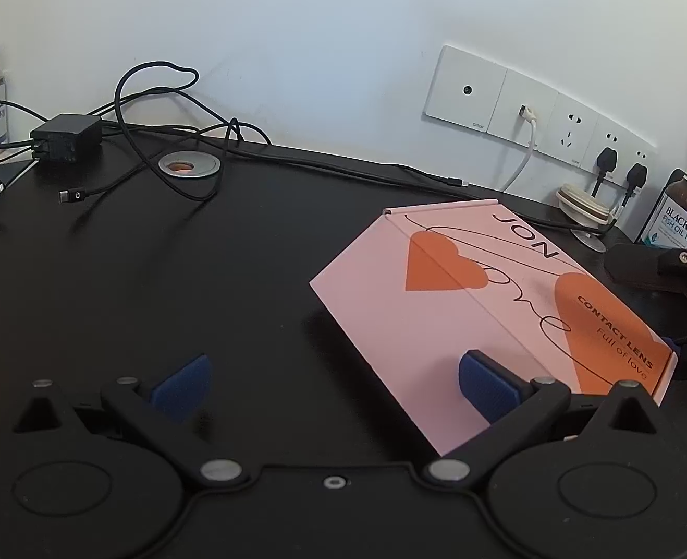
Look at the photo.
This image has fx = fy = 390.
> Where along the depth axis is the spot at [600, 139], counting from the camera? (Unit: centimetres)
44.4 centimetres
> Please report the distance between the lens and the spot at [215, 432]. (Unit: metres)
0.147 metres
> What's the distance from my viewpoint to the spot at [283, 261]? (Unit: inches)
9.9 inches
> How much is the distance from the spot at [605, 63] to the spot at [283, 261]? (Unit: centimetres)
50.4 centimetres
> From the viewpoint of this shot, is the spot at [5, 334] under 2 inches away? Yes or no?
No
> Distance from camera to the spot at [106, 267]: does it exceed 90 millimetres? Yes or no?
Yes
